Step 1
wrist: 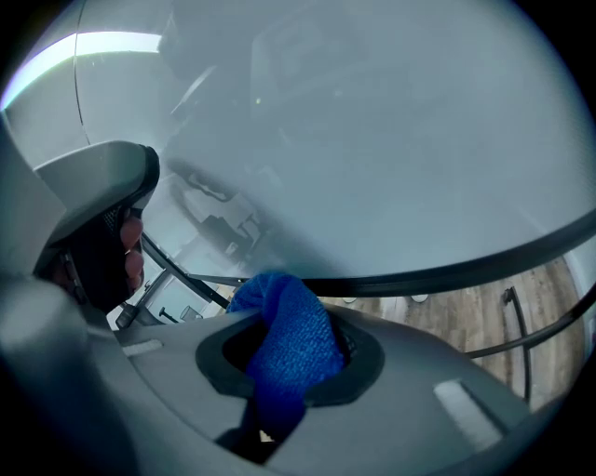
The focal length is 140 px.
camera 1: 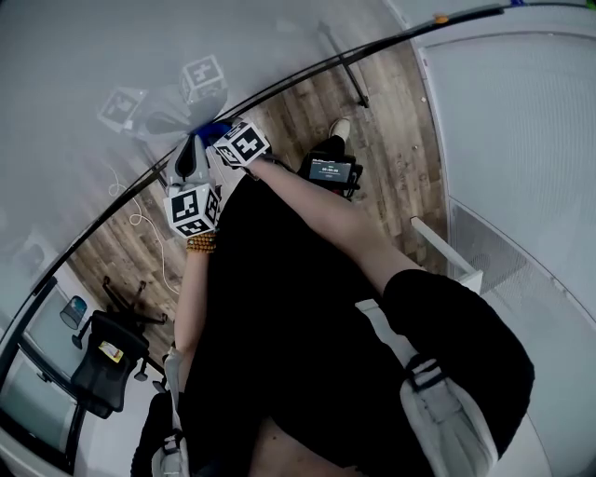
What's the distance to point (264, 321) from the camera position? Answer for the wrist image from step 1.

About 8.0 centimetres

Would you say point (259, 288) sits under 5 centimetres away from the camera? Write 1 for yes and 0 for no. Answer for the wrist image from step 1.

0

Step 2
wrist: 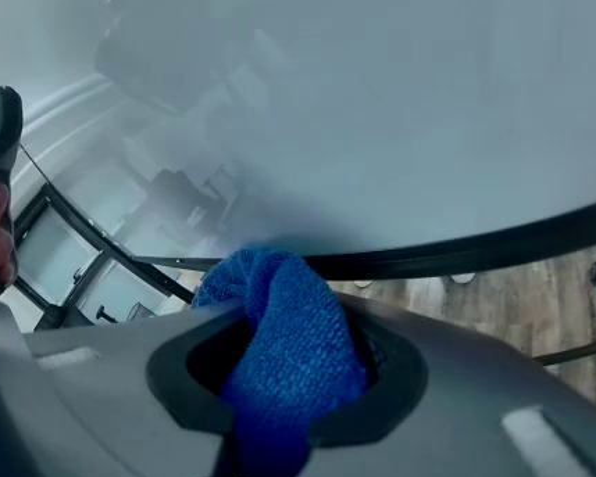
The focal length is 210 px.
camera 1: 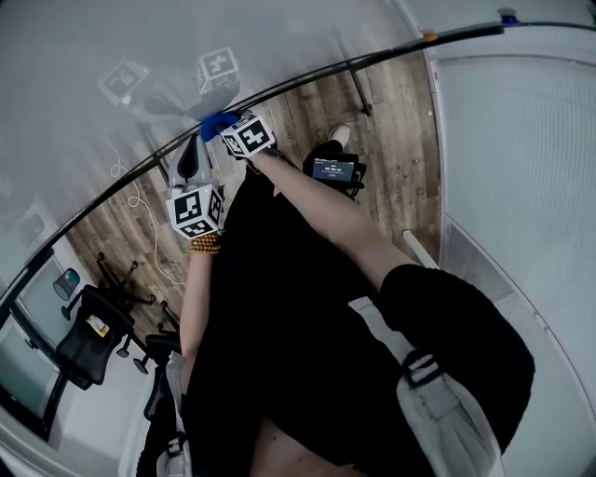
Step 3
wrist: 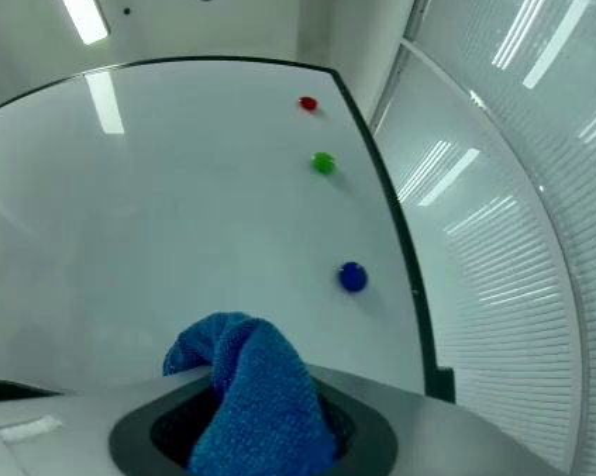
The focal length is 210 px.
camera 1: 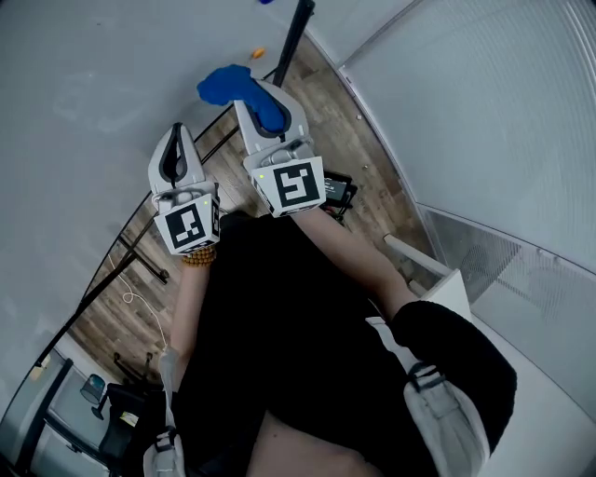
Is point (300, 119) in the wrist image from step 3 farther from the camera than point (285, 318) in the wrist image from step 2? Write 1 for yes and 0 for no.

1

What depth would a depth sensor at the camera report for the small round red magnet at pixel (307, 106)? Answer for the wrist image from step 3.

About 35.0 centimetres

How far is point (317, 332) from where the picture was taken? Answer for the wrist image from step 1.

About 6.5 centimetres

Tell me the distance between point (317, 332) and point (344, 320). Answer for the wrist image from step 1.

About 1.9 centimetres

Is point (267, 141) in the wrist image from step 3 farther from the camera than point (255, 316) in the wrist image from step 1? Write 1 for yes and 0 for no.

1

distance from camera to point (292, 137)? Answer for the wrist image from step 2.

About 6.3 centimetres

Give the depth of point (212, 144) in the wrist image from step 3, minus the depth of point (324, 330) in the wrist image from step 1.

19.5 centimetres

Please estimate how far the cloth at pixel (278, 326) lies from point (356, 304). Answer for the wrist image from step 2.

About 3.7 centimetres

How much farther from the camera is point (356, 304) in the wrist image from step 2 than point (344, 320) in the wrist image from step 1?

2.1 centimetres

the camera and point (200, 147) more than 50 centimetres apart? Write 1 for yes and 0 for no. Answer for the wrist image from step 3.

0

